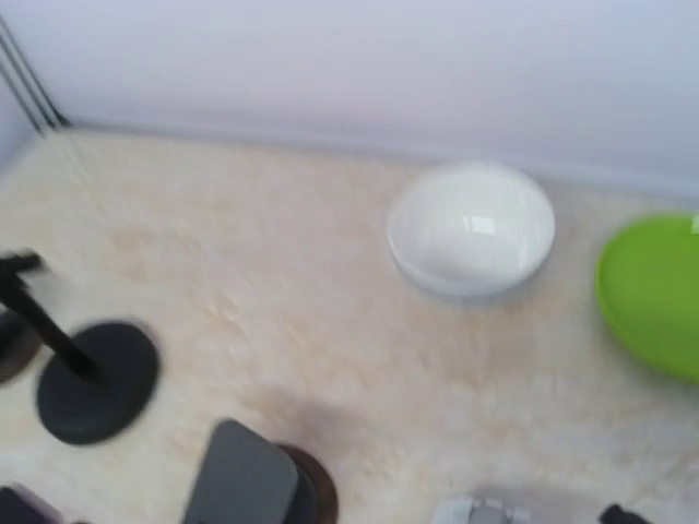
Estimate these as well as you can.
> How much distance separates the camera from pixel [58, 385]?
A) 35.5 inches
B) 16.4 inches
B) 16.4 inches
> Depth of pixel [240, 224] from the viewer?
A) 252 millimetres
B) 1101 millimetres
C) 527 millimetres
C) 527 millimetres
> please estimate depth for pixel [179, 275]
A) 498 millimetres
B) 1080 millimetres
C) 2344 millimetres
A) 498 millimetres
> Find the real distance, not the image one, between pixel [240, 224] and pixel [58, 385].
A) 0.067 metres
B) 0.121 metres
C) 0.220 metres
C) 0.220 metres
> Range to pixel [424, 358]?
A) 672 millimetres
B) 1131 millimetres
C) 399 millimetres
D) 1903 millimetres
C) 399 millimetres
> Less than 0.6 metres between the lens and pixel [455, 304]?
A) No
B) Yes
B) Yes
